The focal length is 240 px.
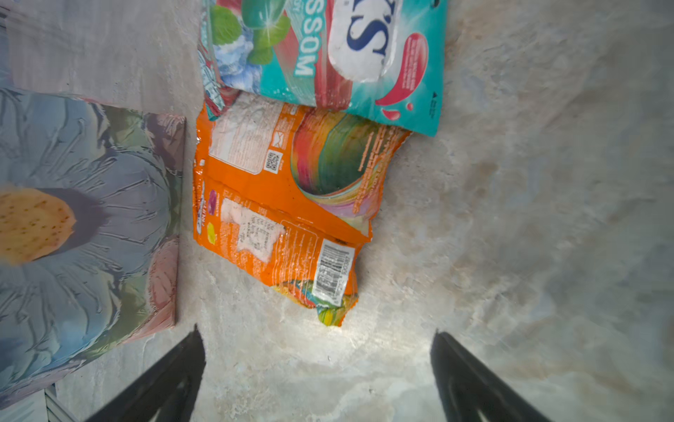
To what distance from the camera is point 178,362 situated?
0.228 feet

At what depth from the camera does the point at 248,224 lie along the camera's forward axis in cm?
15.1

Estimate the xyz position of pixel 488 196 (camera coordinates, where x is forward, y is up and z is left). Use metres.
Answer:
(0.117, 0.007, -0.084)

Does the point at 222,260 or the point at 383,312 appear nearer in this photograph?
the point at 383,312

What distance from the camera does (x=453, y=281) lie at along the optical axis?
0.417 ft

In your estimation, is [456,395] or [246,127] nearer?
[456,395]

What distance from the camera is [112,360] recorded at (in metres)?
0.34

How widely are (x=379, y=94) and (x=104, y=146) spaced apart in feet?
0.59

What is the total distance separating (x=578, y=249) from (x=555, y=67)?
0.07 meters

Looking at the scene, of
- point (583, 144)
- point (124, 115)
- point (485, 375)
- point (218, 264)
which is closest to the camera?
point (485, 375)

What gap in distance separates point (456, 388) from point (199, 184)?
0.20 meters

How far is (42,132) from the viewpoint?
134mm

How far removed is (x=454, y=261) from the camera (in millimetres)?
126

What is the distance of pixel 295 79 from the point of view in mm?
117

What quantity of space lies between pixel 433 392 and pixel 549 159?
130 millimetres

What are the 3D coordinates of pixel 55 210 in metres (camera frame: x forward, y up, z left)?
(0.134, 0.001, 0.150)

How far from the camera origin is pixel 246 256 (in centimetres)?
15.8

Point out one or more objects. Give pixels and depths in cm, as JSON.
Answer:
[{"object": "orange packet", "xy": [278, 218], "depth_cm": 13.9}, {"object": "teal packet", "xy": [329, 55], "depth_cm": 11.1}]
